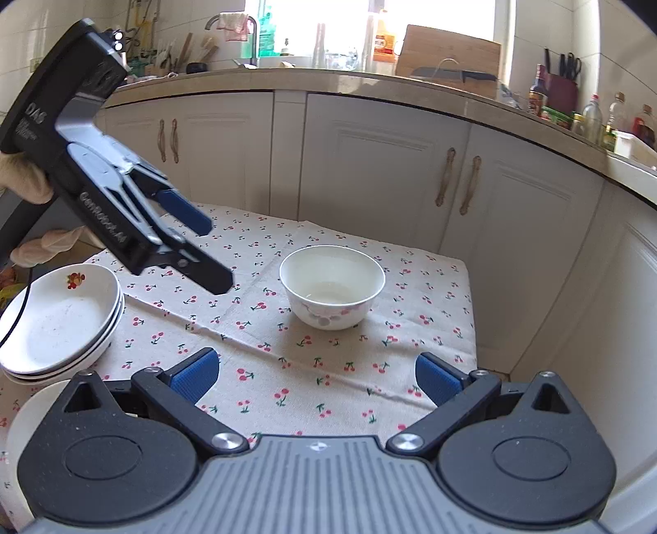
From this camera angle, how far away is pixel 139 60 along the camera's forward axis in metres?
1.084

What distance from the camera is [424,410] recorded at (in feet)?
0.787

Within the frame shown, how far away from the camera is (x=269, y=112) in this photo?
2.205 ft

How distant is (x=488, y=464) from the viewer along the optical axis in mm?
40

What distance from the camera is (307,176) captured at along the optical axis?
735 mm

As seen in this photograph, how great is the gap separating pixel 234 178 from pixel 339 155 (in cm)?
31.4

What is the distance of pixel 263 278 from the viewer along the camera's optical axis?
1.284 feet

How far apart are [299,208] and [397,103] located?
0.369 metres

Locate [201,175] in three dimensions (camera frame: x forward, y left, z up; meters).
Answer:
(0.833, 0.354, 0.320)

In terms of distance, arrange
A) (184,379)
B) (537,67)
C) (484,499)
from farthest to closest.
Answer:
(537,67), (184,379), (484,499)

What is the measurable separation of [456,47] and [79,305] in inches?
47.85

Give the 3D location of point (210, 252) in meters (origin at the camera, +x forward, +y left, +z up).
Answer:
(0.439, 0.164, 0.045)

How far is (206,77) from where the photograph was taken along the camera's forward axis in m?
0.614

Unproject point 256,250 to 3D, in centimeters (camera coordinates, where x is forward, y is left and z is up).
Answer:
(44.9, 9.4, 4.7)

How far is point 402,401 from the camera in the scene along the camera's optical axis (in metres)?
0.250

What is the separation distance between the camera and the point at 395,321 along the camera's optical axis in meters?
0.335

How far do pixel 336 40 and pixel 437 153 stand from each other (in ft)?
2.286

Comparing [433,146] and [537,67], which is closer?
[433,146]

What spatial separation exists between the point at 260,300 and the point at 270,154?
519 mm

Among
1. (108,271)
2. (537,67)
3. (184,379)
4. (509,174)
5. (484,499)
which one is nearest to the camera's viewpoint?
(484,499)

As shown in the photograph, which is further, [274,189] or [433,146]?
[274,189]

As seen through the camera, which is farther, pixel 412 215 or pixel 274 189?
pixel 274 189

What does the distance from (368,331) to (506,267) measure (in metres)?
0.555
